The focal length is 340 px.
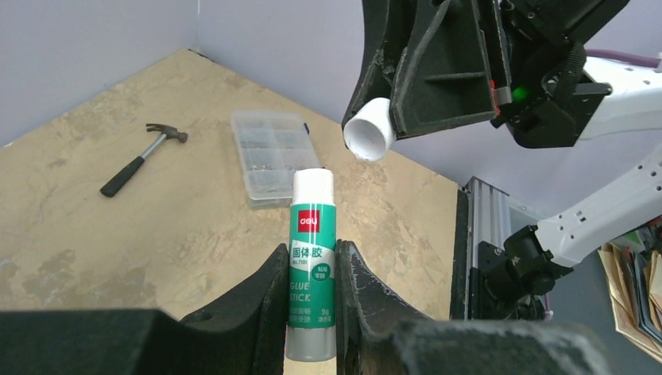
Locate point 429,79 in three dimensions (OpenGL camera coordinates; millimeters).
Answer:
(46, 50, -158)

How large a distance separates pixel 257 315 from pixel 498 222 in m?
0.77

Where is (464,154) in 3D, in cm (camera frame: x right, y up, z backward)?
(31.2, 7.7, -79.0)

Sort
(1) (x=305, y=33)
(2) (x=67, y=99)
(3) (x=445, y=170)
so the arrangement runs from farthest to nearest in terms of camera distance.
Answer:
(3) (x=445, y=170) > (1) (x=305, y=33) > (2) (x=67, y=99)

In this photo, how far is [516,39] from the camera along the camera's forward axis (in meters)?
0.25

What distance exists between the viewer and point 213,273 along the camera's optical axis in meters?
0.47

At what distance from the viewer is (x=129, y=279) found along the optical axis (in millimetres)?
425

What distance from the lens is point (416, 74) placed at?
0.15 meters

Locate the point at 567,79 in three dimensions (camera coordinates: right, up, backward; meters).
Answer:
(0.185, 0.084, -0.260)

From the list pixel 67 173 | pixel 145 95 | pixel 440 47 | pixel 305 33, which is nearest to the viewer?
pixel 440 47

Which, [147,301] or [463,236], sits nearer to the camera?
[147,301]

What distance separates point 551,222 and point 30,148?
2.534ft

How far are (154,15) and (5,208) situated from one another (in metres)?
0.43

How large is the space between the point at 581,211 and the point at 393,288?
0.953 ft

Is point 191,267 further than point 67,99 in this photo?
No

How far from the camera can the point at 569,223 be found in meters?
0.47

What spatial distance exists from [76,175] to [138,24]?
1.049 ft

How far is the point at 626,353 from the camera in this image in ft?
1.96

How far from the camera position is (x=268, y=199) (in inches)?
21.12

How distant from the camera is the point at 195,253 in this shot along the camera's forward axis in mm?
475

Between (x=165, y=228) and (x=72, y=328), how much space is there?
499mm

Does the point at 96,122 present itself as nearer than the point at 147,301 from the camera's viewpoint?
No

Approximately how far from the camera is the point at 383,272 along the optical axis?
0.56m
